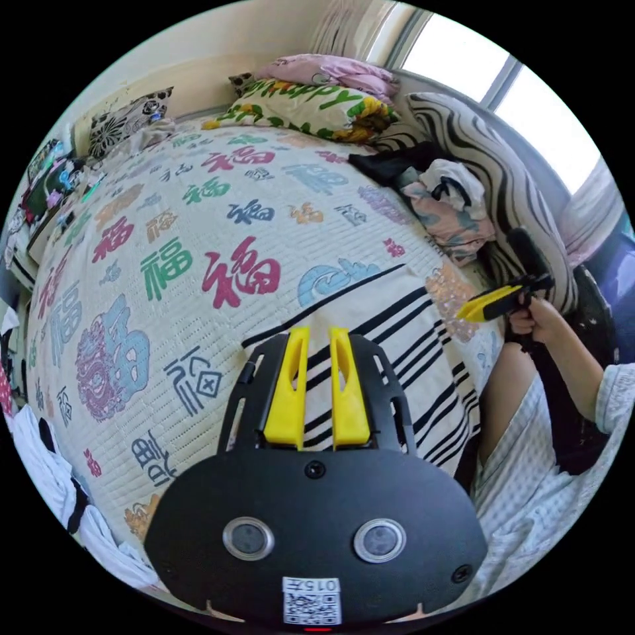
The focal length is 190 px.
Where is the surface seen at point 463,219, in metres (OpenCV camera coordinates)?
(0.407, -0.300, 0.387)

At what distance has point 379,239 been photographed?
0.371 meters

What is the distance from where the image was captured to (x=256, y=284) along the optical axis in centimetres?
26.6

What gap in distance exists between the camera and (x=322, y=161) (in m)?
0.479

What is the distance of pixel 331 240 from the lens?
13.10 inches

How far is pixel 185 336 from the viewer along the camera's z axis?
0.217 meters

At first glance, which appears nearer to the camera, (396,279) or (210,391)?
(210,391)

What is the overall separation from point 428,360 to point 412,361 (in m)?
0.037

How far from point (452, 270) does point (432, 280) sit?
111 mm

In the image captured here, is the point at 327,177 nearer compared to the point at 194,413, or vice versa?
the point at 194,413

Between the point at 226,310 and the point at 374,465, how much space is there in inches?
10.05

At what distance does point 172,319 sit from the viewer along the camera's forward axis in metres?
0.219

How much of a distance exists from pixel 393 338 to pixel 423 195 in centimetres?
47.4

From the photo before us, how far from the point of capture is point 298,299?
0.272m

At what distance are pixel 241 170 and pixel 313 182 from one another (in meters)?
0.203

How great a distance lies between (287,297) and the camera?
0.269 m

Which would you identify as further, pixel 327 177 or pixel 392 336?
pixel 327 177

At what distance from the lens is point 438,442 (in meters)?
0.234

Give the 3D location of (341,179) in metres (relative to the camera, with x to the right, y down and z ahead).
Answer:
(0.059, -0.422, 0.444)

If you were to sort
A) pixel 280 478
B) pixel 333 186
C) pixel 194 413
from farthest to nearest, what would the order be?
1. pixel 333 186
2. pixel 194 413
3. pixel 280 478

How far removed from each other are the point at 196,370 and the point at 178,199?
1.347 feet

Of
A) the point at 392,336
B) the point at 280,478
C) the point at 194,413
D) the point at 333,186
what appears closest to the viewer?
the point at 280,478

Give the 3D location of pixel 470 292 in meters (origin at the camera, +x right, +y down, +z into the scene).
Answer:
(0.397, -0.083, 0.395)
